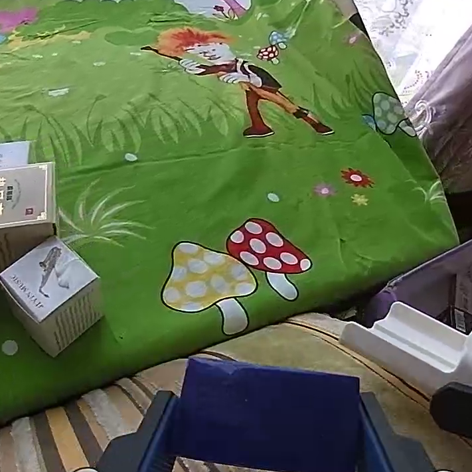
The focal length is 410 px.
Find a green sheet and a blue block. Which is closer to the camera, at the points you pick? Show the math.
Green sheet: pixel (194, 105), depth ≈ 37.1 cm
Blue block: pixel (238, 414), depth ≈ 10.5 cm
Depths: 10.5 < 37.1
Closer: blue block
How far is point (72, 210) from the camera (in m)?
0.260
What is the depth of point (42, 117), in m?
0.299
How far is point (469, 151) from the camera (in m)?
1.171
